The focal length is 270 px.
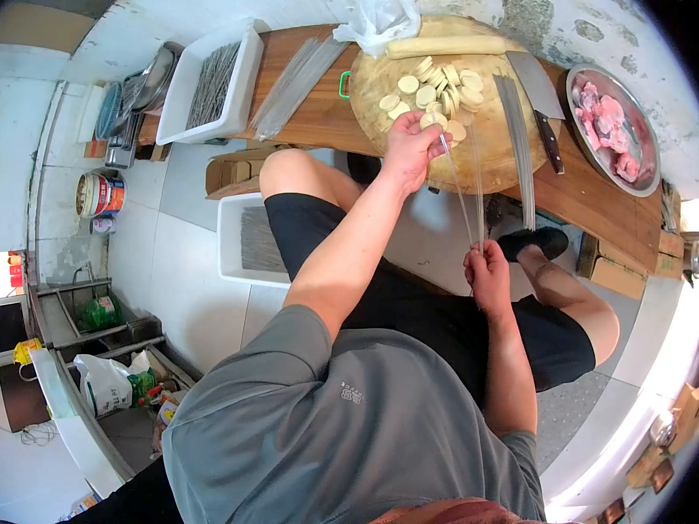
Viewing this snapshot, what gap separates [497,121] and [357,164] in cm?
46.4

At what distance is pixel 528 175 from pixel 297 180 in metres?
0.42

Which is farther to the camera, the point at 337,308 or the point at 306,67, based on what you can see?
the point at 306,67

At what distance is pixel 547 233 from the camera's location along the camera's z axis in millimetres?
665

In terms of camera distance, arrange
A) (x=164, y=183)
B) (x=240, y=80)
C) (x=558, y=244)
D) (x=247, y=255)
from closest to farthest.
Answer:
(x=240, y=80), (x=558, y=244), (x=247, y=255), (x=164, y=183)

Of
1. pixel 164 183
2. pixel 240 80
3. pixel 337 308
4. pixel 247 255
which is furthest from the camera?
pixel 164 183

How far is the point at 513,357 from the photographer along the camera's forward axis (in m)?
0.35

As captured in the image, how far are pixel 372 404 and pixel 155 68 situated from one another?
1120 mm

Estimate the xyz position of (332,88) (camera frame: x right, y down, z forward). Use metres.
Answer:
(-0.031, -0.436, 0.574)

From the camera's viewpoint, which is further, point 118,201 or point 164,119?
point 118,201

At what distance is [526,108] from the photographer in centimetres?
38.6

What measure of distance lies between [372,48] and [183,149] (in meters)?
1.13

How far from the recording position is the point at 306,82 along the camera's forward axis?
59.0cm

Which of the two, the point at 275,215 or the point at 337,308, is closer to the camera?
the point at 337,308

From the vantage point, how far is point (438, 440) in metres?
0.21

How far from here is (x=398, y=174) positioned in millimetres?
351

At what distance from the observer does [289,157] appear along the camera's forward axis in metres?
0.42

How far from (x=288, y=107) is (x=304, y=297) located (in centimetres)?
53.3

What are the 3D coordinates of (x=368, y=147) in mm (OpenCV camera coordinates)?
(46, -257, 564)

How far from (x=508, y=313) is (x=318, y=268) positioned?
306mm

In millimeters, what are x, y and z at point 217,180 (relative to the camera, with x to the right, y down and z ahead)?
(-501, -318, 909)

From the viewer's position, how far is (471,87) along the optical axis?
39.0 centimetres

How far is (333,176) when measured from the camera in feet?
1.71
